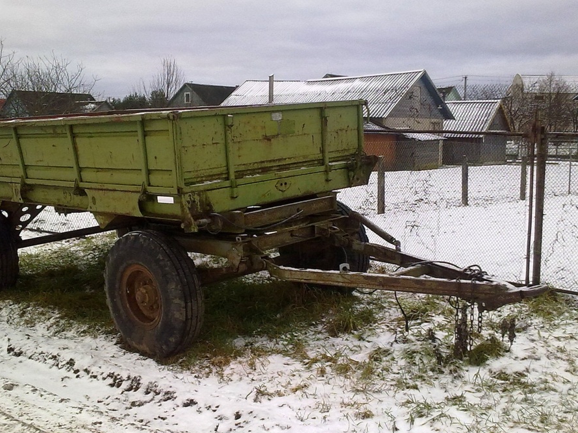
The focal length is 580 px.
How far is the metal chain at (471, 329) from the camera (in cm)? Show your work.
Edge pixels: (472, 303), (470, 350)
Actual size ≈ 34.2 cm
Size in pixels = √((472 − 470)² + (350 − 303)²) = 47 px
Depth = focal length × actual size / size in pixels = 580 × 34.2 / 47 = 422.0 cm
